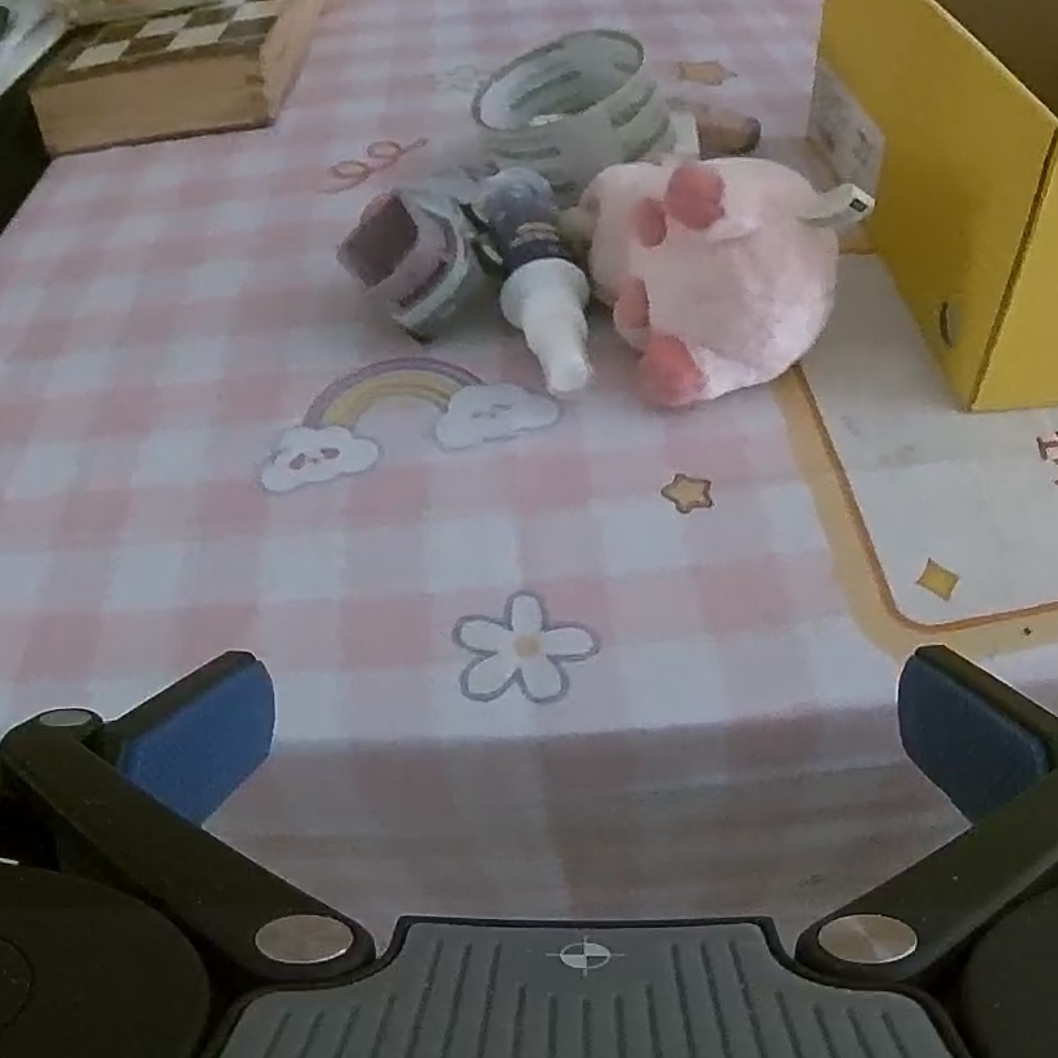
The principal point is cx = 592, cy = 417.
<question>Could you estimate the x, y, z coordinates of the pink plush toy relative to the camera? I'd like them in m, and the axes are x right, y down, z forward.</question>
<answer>(0.040, -0.046, 0.311)</answer>
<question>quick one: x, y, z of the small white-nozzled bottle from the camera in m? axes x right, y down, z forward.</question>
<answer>(-0.018, -0.046, 0.345)</answer>
